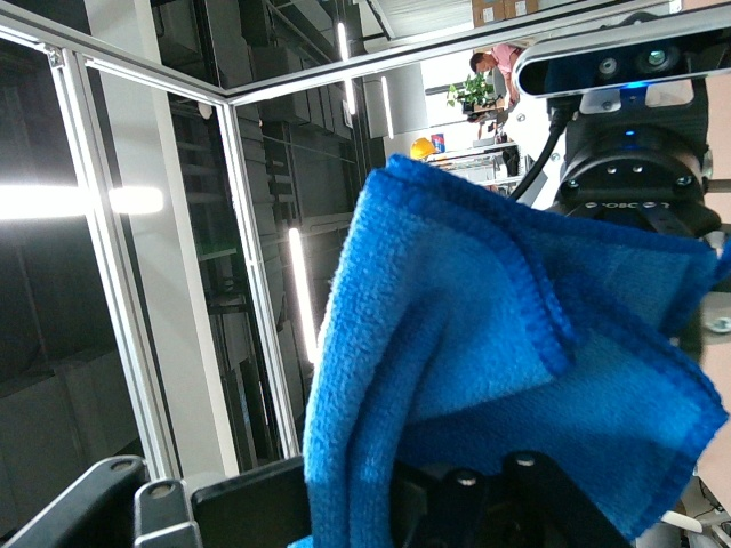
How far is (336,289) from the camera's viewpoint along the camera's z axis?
9.3 centimetres

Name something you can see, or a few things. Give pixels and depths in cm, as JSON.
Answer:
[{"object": "cloth", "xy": [480, 343], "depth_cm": 10.3}]

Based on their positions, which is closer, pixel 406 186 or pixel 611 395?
pixel 406 186

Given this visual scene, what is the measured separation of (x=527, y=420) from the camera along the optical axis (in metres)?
0.115

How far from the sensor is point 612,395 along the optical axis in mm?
115

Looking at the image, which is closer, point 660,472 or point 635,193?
point 660,472

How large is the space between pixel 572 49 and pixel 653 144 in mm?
56

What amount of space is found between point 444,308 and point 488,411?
0.112 feet

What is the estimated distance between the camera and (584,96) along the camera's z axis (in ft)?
0.643

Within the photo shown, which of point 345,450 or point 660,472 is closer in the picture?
point 345,450

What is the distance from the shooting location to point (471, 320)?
102mm

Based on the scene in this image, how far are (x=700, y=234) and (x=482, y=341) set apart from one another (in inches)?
6.15

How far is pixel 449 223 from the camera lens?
0.091 meters

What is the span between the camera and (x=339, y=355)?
92 millimetres

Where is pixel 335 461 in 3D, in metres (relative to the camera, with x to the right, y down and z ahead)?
(-0.007, 0.040, 0.095)

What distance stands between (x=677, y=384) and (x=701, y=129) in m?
0.144

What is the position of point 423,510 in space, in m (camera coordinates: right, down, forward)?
(0.011, 0.049, 0.091)

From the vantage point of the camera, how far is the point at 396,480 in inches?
4.01
